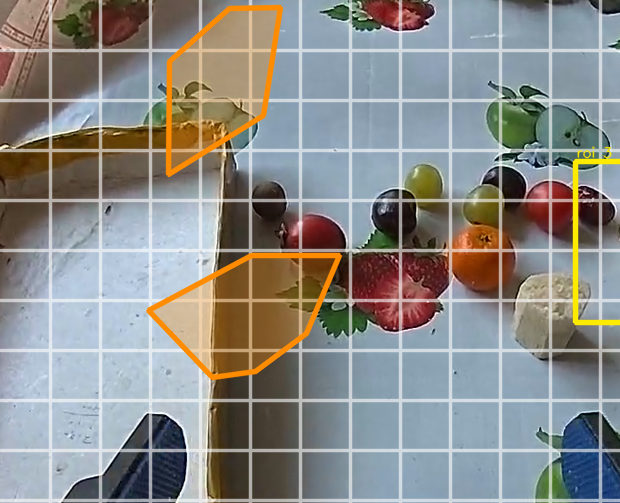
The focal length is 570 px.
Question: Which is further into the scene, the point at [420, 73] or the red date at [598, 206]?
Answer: the point at [420, 73]

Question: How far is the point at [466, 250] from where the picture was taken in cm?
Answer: 28cm

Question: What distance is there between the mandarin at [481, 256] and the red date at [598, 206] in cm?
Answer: 9cm

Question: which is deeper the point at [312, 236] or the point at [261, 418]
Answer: the point at [312, 236]

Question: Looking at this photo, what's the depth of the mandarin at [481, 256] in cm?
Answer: 28cm

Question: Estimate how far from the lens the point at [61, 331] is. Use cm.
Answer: 30cm

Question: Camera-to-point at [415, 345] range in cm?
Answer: 28cm

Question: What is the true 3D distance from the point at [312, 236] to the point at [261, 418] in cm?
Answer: 10cm

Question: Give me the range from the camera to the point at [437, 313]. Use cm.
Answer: 29cm

